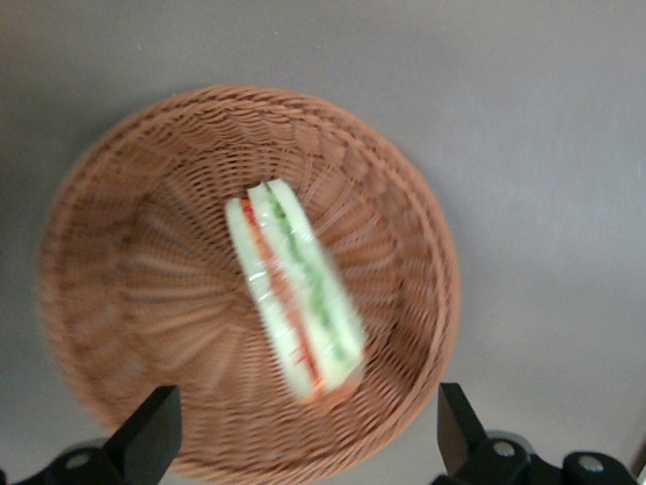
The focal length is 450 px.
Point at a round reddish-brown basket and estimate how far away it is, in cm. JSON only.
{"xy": [149, 308], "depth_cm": 35.0}
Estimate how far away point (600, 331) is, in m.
0.381
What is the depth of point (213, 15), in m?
0.330
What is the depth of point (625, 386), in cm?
39.0
